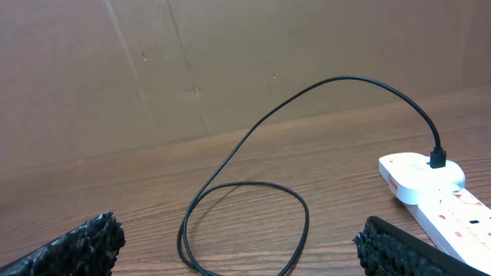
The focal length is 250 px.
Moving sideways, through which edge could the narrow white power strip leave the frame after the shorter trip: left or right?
Right
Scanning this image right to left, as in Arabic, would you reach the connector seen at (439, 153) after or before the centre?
Before
